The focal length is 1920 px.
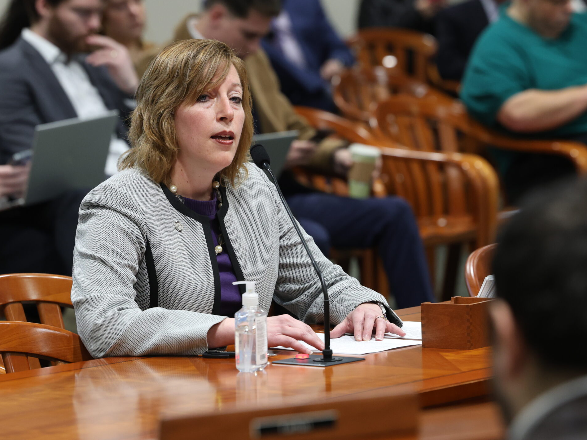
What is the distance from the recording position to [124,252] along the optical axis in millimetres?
3572

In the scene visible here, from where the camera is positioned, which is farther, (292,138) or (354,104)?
(354,104)

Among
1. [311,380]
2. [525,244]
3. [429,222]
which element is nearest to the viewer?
[525,244]

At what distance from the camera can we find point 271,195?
13.9 feet

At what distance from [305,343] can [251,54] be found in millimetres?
4167

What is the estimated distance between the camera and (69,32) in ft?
23.4

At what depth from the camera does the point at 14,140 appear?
22.3 feet

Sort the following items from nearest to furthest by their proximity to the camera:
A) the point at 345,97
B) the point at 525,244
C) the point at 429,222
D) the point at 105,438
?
the point at 525,244
the point at 105,438
the point at 429,222
the point at 345,97

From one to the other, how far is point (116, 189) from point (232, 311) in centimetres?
41

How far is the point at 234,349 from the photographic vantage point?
11.3 feet

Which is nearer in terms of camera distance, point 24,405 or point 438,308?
point 24,405

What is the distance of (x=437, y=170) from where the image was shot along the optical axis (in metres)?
7.75

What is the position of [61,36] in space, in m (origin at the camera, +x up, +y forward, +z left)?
(0.68, 7.12, 0.86)

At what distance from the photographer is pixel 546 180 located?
25.3 ft

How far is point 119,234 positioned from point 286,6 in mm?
7873

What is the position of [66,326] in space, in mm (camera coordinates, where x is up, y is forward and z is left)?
(-429, 7756, 918)

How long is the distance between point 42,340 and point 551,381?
2230mm

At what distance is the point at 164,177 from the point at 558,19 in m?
4.24

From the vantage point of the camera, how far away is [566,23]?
26.1 feet

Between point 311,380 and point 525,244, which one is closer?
point 525,244

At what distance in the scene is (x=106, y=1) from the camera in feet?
24.3

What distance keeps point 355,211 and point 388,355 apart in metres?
3.58

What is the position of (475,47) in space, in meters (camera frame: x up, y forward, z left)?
(0.74, 8.17, -0.78)
